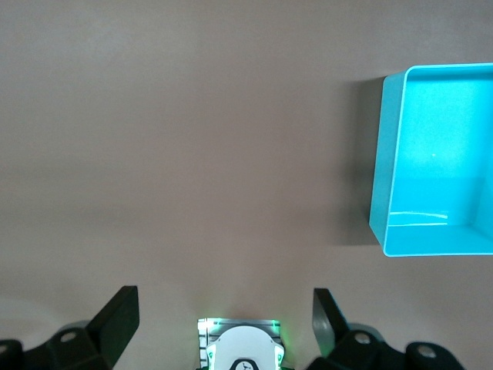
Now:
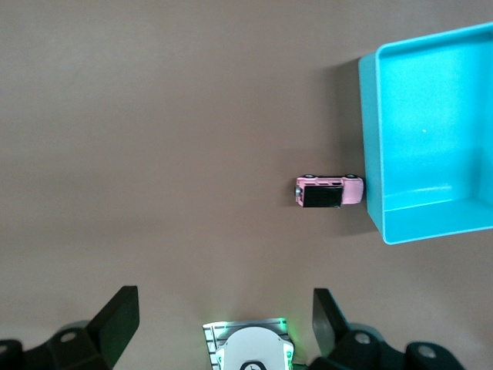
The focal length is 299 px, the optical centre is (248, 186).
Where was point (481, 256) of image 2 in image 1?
[471, 281]
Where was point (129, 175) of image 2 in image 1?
[148, 161]
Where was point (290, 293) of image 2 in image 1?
[286, 296]
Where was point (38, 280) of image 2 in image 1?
[40, 255]
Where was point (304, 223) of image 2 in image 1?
[310, 229]
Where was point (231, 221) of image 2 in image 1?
[240, 219]
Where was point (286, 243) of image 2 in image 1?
[290, 246]
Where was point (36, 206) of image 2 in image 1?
[51, 180]
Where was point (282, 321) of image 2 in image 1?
[275, 324]
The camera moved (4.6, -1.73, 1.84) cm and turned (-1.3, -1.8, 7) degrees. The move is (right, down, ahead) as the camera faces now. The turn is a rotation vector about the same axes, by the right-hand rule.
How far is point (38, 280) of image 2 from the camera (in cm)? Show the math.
Same point in image 1: (40, 255)
Lens distortion: small
Corrected for the turn = (40, 255) rotated by (1.3, 1.8, -7) degrees = (64, 270)
Disparity in x = 64 − 38 = 26 px
Pixels from centre = 64 − 248 = -184 px
Depth = (focal length × move right − pixels from centre × move ahead) / disparity = (299 × 4.6 − (-184) × 1.84) / 26 = (1375.4 − (-338.56)) / 26 = 1713.96 / 26 = 65.9 cm
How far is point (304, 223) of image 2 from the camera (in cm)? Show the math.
Same point in image 1: (310, 229)
Lens distortion: small
Corrected for the turn = (310, 229) rotated by (1.3, 1.8, -7) degrees = (324, 214)
Disparity in x = 324 − 304 = 20 px
Pixels from centre = 324 − 248 = 76 px
Depth = (focal length × move right − pixels from centre × move ahead) / disparity = (299 × 4.6 − 76 × 1.84) / 20 = (1375.4 − 139.84) / 20 = 1235.56 / 20 = 61.8 cm
